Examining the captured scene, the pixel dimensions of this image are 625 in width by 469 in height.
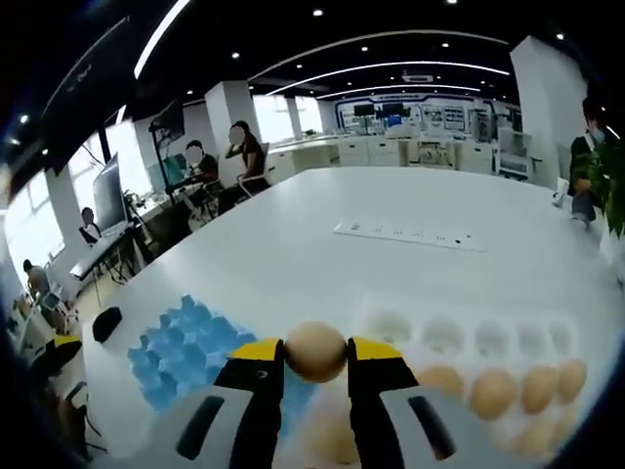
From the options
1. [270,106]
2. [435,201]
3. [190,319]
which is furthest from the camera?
[270,106]

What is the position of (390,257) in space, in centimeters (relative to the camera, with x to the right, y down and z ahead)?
(11.4, 2.2, 30.4)

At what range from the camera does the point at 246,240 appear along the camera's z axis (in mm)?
444

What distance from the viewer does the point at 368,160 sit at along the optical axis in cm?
237.5

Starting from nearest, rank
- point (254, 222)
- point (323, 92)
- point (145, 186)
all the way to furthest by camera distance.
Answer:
point (254, 222), point (145, 186), point (323, 92)

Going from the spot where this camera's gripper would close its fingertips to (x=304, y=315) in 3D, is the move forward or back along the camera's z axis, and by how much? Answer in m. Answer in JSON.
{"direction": "forward", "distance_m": 0.112}

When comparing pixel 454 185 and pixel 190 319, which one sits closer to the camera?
pixel 190 319

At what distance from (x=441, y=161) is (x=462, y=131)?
224.9 cm

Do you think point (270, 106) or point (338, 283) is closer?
point (338, 283)

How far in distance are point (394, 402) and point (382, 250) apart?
0.949 ft

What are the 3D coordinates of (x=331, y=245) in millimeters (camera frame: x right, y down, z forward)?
(27, 5, 364)

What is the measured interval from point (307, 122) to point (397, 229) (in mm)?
6588

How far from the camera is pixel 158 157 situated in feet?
3.99

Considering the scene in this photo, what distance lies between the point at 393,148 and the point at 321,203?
6.810ft

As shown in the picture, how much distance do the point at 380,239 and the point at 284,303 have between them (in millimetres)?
198

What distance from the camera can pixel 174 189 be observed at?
1.36 metres

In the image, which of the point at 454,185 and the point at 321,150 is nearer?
the point at 454,185

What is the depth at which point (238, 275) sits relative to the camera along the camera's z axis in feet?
1.10

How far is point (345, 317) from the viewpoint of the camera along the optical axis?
0.742ft

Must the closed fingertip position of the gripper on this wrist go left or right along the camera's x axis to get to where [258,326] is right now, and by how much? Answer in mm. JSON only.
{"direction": "left", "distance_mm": 82}

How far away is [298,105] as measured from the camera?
539.5 centimetres

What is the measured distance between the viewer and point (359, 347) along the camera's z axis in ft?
0.30

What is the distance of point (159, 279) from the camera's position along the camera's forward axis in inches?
14.43

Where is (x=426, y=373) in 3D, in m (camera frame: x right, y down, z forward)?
(0.084, 0.099, 0.117)

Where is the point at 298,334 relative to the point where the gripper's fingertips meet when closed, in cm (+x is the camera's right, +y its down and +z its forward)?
(-2.1, -0.5, -2.3)

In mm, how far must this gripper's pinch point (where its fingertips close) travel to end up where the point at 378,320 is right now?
71

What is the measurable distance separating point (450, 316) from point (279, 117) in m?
6.30
